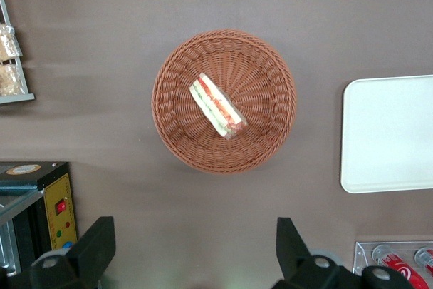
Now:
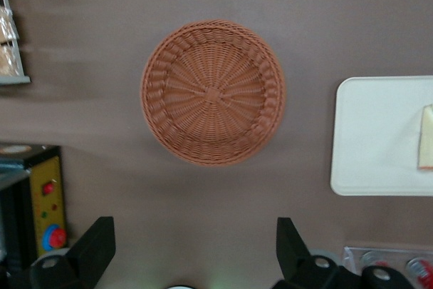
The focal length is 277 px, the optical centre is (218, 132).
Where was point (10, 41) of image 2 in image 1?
[12, 58]
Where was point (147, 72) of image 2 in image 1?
[158, 84]
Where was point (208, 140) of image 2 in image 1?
[220, 148]
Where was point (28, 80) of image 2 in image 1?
[32, 98]
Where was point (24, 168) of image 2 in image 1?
[38, 188]
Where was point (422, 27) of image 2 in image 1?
[423, 28]
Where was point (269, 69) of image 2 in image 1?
[279, 75]
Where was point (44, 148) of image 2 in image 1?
[54, 165]
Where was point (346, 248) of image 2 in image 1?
[357, 244]
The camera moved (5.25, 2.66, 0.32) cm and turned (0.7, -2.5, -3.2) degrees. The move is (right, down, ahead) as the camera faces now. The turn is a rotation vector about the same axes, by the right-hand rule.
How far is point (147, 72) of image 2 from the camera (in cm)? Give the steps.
Same point in image 1: (158, 84)
Lens distortion: small
Corrected for the turn = (158, 84) rotated by (-0.7, 2.5, 3.2) degrees = (173, 85)
Shift in x = 173 - 147 = 26 px
Pixels from centre = 173 - 218 = -45 px
Depth = (focal length * move right - pixels from centre * move ahead) / shift = (277 * 5.25 - (-45) * 0.32) / 26 = (1454.25 - (-14.4)) / 26 = 1468.65 / 26 = 56.5 cm
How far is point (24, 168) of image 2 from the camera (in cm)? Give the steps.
Same point in image 1: (38, 188)
Lens distortion: small
Corrected for the turn = (38, 188) rotated by (-0.7, 2.5, 3.2) degrees = (52, 180)
Shift in x = 52 - 24 = 28 px
Pixels from centre = 52 - 218 = -166 px
Depth = (focal length * move right - pixels from centre * move ahead) / shift = (277 * 5.25 - (-166) * 0.32) / 28 = (1454.25 - (-53.12)) / 28 = 1507.37 / 28 = 53.8 cm
